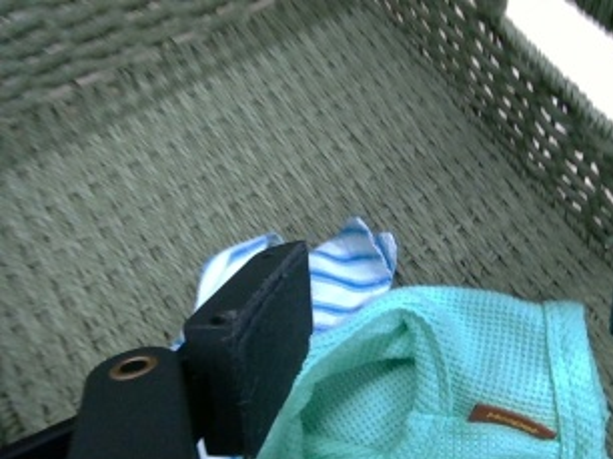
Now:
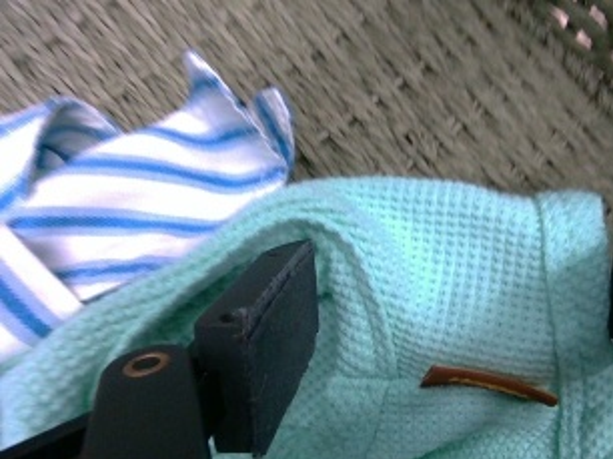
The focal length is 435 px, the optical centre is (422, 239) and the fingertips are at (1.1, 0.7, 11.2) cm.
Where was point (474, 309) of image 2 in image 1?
[503, 370]
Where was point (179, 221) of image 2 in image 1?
[330, 306]
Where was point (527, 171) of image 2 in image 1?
[540, 288]
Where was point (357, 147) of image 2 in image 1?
[430, 267]
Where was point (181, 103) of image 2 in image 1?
[323, 234]
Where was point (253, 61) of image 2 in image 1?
[367, 210]
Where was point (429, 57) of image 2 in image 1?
[478, 212]
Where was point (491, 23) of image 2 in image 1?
[518, 193]
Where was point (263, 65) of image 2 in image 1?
[373, 213]
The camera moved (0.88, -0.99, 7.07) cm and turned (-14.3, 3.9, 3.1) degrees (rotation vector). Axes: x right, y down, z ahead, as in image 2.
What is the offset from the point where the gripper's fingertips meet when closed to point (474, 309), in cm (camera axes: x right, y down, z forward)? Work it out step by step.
In image 1: (503, 370)
Lens distortion: small
Corrected for the turn = (503, 370) rotated by (14.3, -3.9, -3.1) degrees = (474, 253)
Parallax in y = 253 - 309 = -56 px
Pixels from centre = 253 - 239 = 14 px
Depth = (focal length × move down - pixels from centre × move ahead) / parallax = (435 × (-0.99) - 14 × 7.07) / (-56) = (-430.65 - 98.98) / (-56) = -529.63 / (-56) = 9.5 cm
Right of the camera = (x - centre x) × depth / focal length = (474 - 422) × 9.5 / 435 = 1.1 cm
Down from the camera = (y - centre y) × depth / focal length = (309 - 239) × 9.5 / 435 = 1.5 cm
From the fingertips = (right, down, depth) - fingertips = (1.1, 1.5, 9.5) - (1.1, 0.7, 11.2) = (0.0, 0.8, -1.7) cm
If I closed now, would that point be between the fingertips? yes
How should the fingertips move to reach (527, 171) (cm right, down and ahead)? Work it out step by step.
In image 1: (540, 288)
Lens distortion: small
Corrected for the turn = (540, 288) rotated by (14.3, -3.9, -3.1) degrees = (509, 173)
Parallax in x = 509 - 527 = -18 px
Pixels from centre = 509 - 422 = 87 px
Depth = (focal length × move right - pixels from centre × move ahead) / parallax = (435 × 0.88 - 87 × 7.07) / (-18) = (382.8 - 615.09) / (-18) = -232.29 / (-18) = 12.9 cm
Right of the camera = (x - centre x) × depth / focal length = (527 - 422) × 12.9 / 435 = 3.1 cm
Down from the camera = (y - centre y) × depth / focal length = (171 - 239) × 12.9 / 435 = -2.0 cm
From the fingertips = (right, down, depth) - fingertips = (3.1, -2.0, 12.9) - (1.1, 0.7, 11.2) = (2.0, -2.7, 1.7) cm
If I closed now, would that point be between the fingertips? no
